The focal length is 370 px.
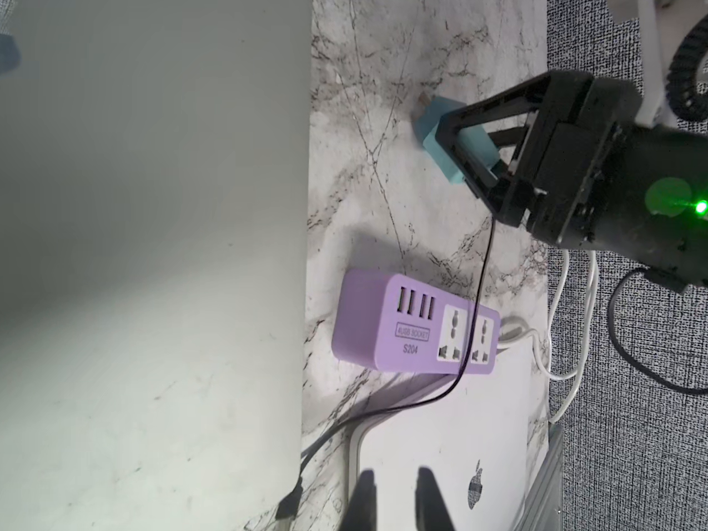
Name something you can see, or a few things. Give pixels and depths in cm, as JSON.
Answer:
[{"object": "plug", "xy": [288, 509], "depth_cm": 17.9}]

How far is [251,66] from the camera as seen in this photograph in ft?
0.459

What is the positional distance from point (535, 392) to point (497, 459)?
6.03 inches

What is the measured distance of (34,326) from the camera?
0.100 metres

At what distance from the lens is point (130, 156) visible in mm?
114

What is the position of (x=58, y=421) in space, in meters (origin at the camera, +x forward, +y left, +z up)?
(0.105, 0.077, -0.039)

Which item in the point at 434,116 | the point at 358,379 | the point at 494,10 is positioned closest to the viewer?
the point at 358,379

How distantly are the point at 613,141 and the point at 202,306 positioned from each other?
173 mm

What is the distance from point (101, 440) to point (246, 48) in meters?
0.126

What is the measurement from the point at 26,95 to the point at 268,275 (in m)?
0.081

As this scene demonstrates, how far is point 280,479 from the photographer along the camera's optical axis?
0.163 meters

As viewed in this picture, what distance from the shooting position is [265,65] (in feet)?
0.472

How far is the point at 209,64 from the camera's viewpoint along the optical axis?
129mm

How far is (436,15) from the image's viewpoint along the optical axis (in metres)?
0.244

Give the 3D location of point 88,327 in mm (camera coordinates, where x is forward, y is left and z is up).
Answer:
(109, 72, -16)

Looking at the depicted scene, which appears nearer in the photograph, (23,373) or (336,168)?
(23,373)

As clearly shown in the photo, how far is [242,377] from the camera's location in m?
0.145

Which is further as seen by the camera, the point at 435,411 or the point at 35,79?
the point at 435,411
